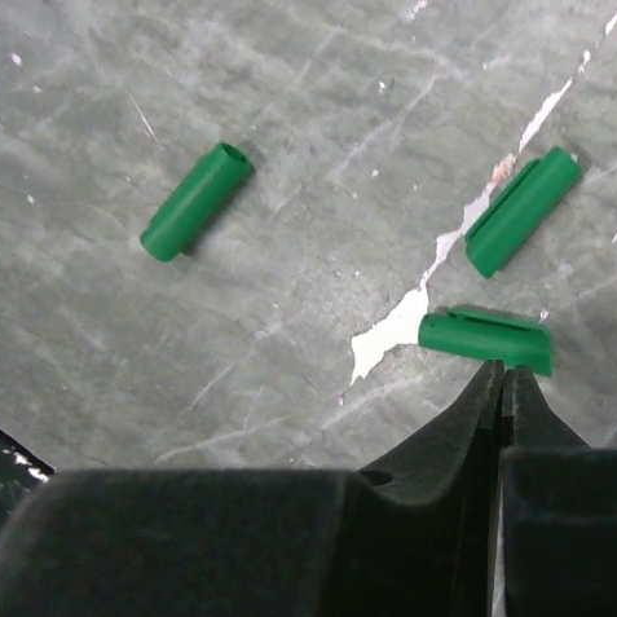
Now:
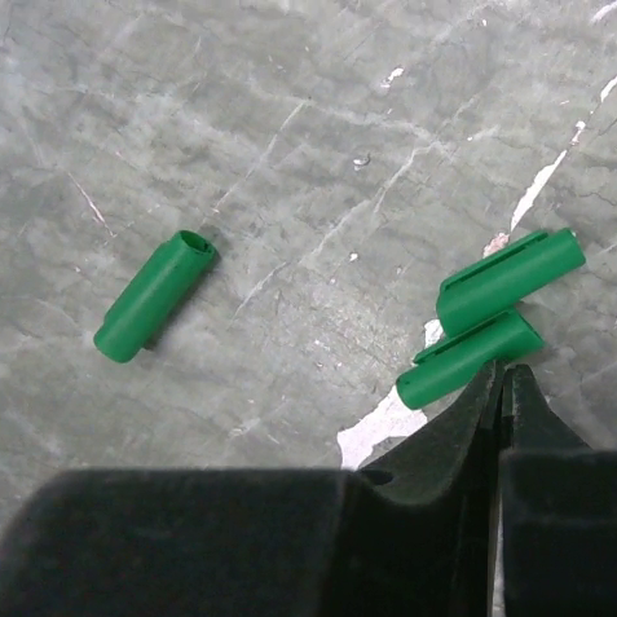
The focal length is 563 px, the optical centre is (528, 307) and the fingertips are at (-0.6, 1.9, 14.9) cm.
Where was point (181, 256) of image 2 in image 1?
[218, 169]
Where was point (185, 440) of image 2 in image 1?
[215, 340]
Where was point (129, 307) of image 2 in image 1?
[171, 213]
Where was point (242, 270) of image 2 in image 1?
[274, 184]
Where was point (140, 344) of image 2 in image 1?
[179, 248]
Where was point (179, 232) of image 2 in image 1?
[219, 146]
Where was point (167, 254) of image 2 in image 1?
[206, 166]
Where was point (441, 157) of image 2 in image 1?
[458, 82]
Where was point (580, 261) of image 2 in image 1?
[581, 183]
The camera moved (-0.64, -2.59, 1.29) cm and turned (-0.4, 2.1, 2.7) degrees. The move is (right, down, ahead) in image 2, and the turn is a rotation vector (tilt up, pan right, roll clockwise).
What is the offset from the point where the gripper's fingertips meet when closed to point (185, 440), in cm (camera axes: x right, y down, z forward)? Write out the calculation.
In image 1: (215, 340)
Lens distortion: small
Corrected for the turn = (215, 340) rotated by (0.4, -2.1, -2.7) degrees = (189, 352)
Shift in y = 352 - 440 = -88 px
Pixels from centre = 352 - 307 = 45 px
Depth = (focal length * move down - pixels from centre * move ahead) / shift = (563 * (-2.59) - 45 * 1.29) / (-88) = (-1458.17 - 58.05) / (-88) = -1516.22 / (-88) = 17.2 cm
Right of the camera ≈ -10.6 cm
Down from the camera ≈ 4.1 cm
Offset = (right, down, depth) - fingertips = (-10.6, 4.1, 17.2) - (-0.6, 1.9, 14.9) = (-10.0, 2.2, 2.3) cm
Would closing now pinch that exact spot? no
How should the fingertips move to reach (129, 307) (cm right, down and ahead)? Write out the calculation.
In image 1: (171, 213)
Lens distortion: small
Corrected for the turn = (171, 213) rotated by (0.4, -2.1, -2.7) degrees = (137, 224)
Shift in y = 224 - 307 = -83 px
Pixels from centre = 224 - 307 = -83 px
Depth = (focal length * move down - pixels from centre * move ahead) / shift = (563 * (-2.59) - (-83) * 1.29) / (-83) = (-1458.17 - (-107.07)) / (-83) = -1351.1 / (-83) = 16.3 cm
Right of the camera = (x - centre x) * depth / focal length = (129 - 528) * 16.3 / 563 = -11.6 cm
Down from the camera = (y - centre y) * depth / focal length = (307 - 307) * 16.3 / 563 = 0.0 cm
Offset = (right, down, depth) - fingertips = (-11.6, 0.0, 16.3) - (-0.6, 1.9, 14.9) = (-11.0, -1.9, 1.4) cm
Would closing now pinch that exact spot? no
